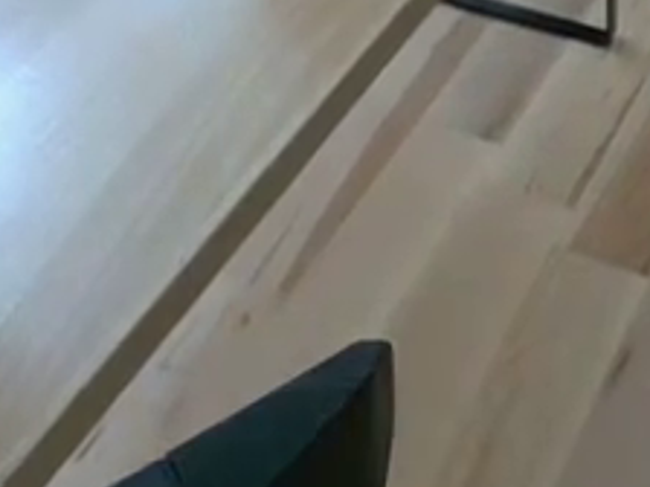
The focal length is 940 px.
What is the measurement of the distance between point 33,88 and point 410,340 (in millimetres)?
169

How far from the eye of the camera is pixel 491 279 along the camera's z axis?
389 millimetres

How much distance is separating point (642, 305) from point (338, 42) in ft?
0.571

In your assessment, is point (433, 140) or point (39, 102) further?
point (433, 140)

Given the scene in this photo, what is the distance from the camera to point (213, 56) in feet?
0.915

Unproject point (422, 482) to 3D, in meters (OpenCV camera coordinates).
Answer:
(0.036, 0.086, 0.342)

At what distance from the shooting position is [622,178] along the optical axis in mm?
406

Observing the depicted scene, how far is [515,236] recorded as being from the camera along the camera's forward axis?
39.9cm

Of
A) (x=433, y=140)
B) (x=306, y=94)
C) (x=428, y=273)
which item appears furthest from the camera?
(x=433, y=140)

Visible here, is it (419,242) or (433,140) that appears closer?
(419,242)

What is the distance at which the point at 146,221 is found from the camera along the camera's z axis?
0.805ft

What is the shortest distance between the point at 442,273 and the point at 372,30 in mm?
148

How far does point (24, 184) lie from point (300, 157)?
0.224 ft

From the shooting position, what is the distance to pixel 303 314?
40.0cm

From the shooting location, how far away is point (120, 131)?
26.6cm

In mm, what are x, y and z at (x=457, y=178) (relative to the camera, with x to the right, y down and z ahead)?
(61, -30, 428)

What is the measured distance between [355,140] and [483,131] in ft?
0.199

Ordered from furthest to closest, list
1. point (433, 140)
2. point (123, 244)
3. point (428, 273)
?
point (433, 140) > point (428, 273) > point (123, 244)

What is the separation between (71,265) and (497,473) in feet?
0.565

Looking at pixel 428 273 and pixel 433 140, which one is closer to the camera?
pixel 428 273

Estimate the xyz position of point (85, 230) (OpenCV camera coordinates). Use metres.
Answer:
(-0.055, -0.003, 0.247)

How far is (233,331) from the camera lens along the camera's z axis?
15.86 inches

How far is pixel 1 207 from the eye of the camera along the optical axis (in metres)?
0.258
